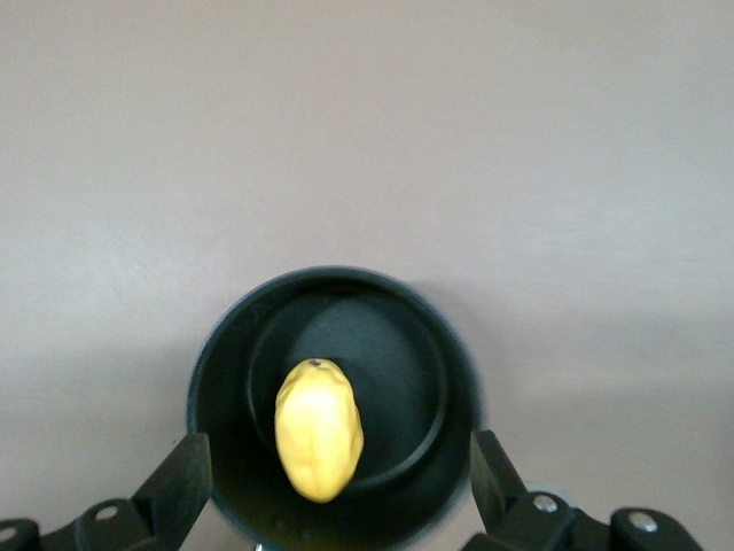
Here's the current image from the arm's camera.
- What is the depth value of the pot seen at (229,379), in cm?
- 31.6 cm
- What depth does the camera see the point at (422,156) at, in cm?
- 34.7 cm
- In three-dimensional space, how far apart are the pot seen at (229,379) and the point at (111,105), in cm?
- 24.9 cm
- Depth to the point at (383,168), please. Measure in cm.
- 34.9 cm
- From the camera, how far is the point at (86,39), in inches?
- 14.5 in
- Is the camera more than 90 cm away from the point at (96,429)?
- no
